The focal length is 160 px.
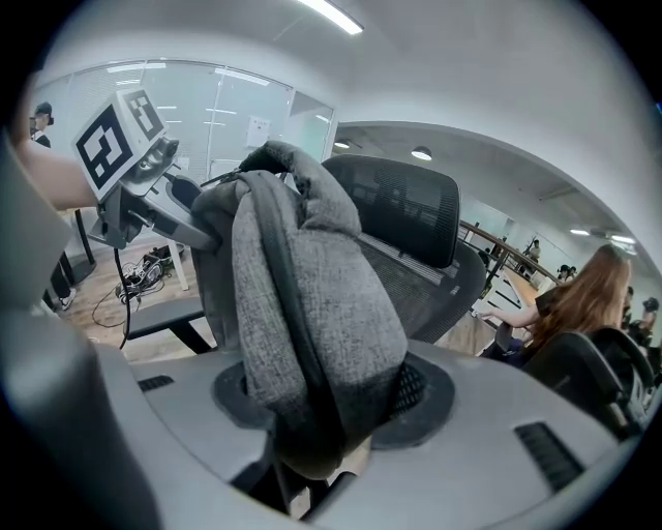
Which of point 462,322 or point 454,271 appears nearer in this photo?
point 454,271

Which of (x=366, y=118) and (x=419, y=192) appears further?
(x=366, y=118)

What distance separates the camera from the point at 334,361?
67mm

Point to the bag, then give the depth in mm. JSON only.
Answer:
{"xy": [301, 290], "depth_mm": 72}

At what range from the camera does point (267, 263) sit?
0.075 meters

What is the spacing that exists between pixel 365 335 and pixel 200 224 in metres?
0.194

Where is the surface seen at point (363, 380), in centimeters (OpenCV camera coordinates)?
(1.6, 6.1, 6.8)

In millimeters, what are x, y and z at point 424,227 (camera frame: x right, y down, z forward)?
(159, -59, 244)

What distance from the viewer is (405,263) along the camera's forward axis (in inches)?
12.01

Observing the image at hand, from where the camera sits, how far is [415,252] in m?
0.275

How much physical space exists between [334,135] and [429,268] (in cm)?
354.3

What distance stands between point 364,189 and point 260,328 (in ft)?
1.053

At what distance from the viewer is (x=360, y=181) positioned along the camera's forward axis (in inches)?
12.22

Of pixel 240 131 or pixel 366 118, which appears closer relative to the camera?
pixel 240 131

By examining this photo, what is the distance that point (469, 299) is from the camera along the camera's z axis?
0.235m

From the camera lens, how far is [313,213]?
82mm

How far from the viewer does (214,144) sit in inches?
59.56

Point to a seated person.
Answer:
[590, 301]
